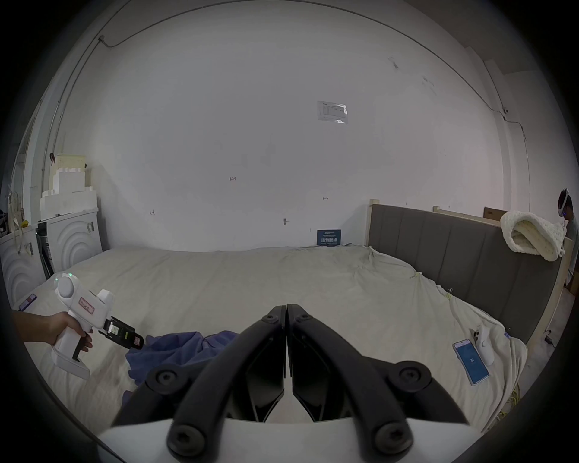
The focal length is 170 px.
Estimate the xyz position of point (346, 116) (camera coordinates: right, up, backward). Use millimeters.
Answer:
(414, 841, -1020)

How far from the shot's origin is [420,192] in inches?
47.78

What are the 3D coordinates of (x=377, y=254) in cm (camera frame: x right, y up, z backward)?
(47.2, -12.4, -84.5)

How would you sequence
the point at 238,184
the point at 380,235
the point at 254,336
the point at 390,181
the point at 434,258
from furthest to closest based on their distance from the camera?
the point at 390,181
the point at 238,184
the point at 380,235
the point at 434,258
the point at 254,336

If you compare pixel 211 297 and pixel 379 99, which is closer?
pixel 211 297

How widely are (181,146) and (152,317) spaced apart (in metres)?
1.066

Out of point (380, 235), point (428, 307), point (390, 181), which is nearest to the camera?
point (428, 307)

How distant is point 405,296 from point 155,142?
1701 millimetres

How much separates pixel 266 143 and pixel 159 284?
996 mm

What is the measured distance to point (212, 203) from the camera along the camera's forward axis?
1045mm

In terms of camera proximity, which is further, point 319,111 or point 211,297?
point 319,111

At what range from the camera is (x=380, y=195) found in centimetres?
117.4

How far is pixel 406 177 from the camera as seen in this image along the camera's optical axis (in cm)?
117.0

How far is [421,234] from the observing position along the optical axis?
0.625 metres

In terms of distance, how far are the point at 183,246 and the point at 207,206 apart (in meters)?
0.343

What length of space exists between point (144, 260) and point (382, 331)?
1194mm

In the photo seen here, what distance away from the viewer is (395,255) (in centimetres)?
81.1

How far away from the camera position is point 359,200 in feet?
3.813

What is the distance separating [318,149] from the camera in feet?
3.469

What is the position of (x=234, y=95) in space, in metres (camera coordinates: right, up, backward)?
(-0.385, 0.944, -0.900)

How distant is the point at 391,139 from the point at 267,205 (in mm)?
1114

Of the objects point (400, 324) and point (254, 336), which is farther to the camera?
point (400, 324)

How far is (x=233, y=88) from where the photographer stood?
0.886m
